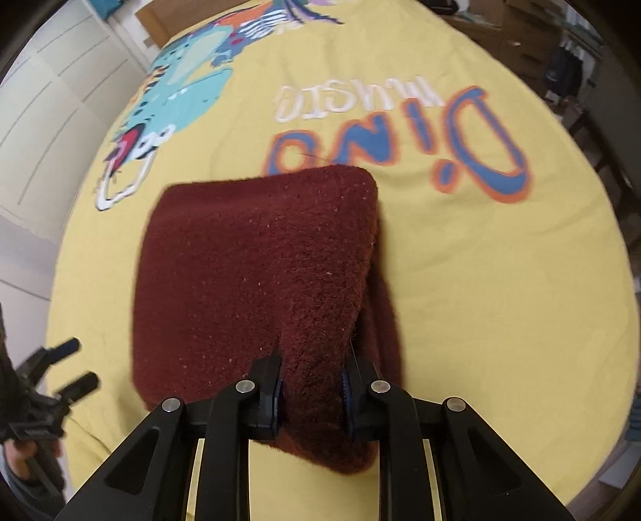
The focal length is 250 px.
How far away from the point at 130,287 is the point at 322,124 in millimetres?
366

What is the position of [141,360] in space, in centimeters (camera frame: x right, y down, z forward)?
(-15.6, 7.6, 16.8)

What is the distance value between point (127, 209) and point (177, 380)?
1.295ft

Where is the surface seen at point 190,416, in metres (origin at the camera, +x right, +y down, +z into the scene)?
(-0.040, 0.044, 0.060)

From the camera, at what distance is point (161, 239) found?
7.76 inches

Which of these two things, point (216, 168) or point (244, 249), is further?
point (216, 168)

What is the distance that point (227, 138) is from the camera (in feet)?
1.099

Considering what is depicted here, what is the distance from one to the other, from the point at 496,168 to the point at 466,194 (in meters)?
0.075

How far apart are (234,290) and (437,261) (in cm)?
17.6

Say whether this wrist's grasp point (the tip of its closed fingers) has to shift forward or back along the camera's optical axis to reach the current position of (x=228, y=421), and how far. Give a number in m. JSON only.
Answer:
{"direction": "back", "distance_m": 0.073}

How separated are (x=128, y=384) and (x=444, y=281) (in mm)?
414

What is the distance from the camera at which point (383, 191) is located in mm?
241

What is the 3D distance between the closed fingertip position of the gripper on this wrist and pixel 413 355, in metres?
0.111

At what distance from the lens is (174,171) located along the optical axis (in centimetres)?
34.9

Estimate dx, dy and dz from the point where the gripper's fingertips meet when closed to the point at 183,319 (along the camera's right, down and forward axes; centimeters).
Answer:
(-9.9, -0.3, 3.2)

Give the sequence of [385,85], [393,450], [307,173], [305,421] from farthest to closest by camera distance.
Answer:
[385,85], [307,173], [305,421], [393,450]

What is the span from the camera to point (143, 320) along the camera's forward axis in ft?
0.582

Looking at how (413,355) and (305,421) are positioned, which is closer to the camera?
(305,421)

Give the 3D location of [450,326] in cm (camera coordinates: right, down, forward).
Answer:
(11.7, 4.6, 19.4)

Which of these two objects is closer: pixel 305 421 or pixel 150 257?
pixel 305 421

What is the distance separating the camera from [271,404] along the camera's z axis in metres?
0.067

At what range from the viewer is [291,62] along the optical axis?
0.393m

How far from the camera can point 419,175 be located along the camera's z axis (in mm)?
235

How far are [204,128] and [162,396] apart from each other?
0.440 meters

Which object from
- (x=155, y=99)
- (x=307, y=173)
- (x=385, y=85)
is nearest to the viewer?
(x=307, y=173)

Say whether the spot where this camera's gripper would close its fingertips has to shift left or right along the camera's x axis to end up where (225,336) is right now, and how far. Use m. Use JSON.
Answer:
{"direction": "left", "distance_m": 0.059}

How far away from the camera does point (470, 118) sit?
0.254 m
